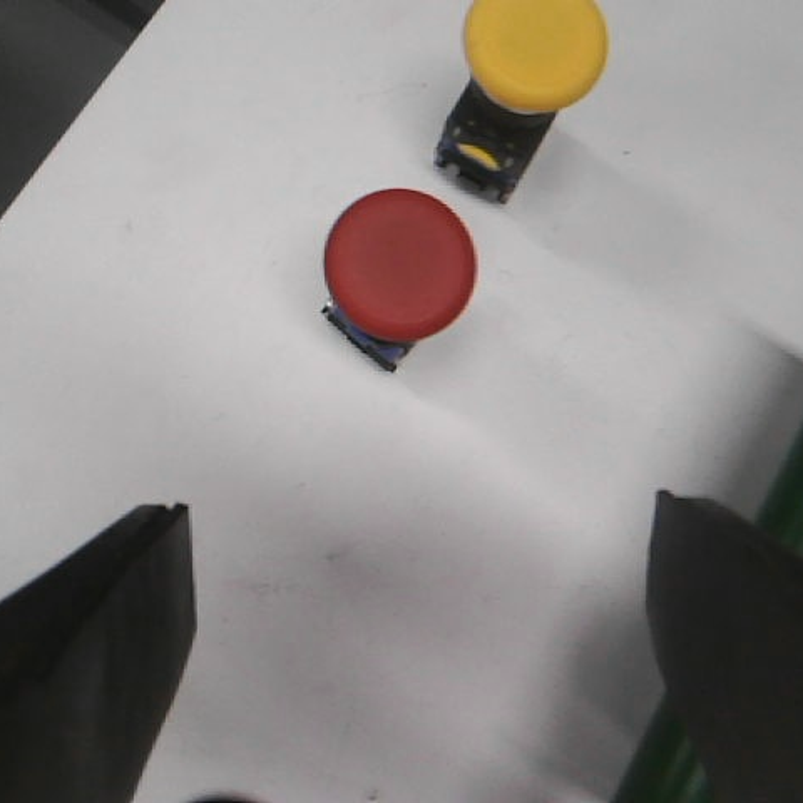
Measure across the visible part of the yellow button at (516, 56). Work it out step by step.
True size ~ 3.6 cm
Endpoints: (467, 56), (606, 56)
Size in the image = 606 - 467 = 139 px
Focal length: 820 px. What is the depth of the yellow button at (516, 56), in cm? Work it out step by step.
Distance from the camera = focal length * true size / size in the image = 820 * 3.6 / 139 = 21.2 cm
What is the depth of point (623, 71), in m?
0.30
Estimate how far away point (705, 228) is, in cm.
29.2
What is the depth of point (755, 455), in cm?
28.2
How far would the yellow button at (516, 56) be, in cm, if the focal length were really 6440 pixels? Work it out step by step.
Distance from the camera = focal length * true size / size in the image = 6440 * 3.6 / 139 = 166.8 cm
